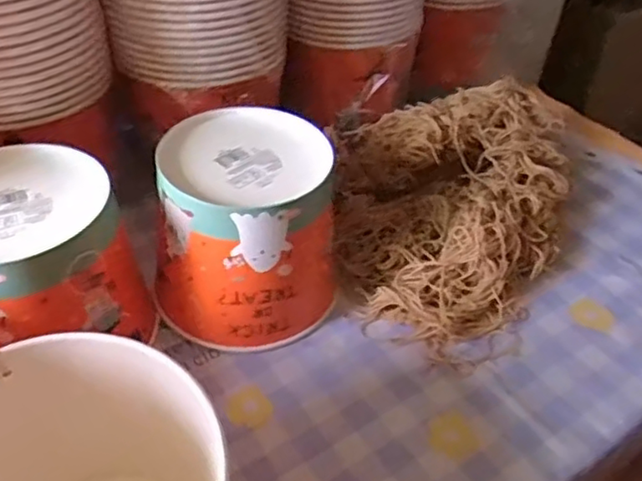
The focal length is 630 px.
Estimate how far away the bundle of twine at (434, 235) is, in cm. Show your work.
Endpoints: (450, 94), (448, 359)
Real size ≈ 25.8 cm
Apparent size = √((450 - 448)² + (359 - 94)²) = 265 px
Depth = focal length · real size / apparent size = 630 · 25.8 / 265 = 61.3 cm
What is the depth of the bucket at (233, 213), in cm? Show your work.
Endpoints: (244, 107), (244, 350)
Real size ≈ 19.6 cm
Apparent size = 350 - 107 = 243 px
Depth = focal length · real size / apparent size = 630 · 19.6 / 243 = 50.8 cm
